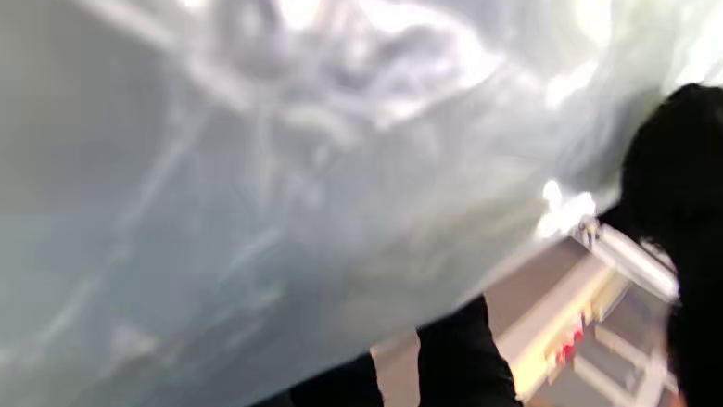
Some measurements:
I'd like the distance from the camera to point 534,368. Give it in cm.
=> 66.1 centimeters
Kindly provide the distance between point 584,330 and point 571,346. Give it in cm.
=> 6.7 centimeters
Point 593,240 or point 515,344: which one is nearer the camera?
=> Point 515,344
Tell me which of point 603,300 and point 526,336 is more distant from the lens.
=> Point 603,300
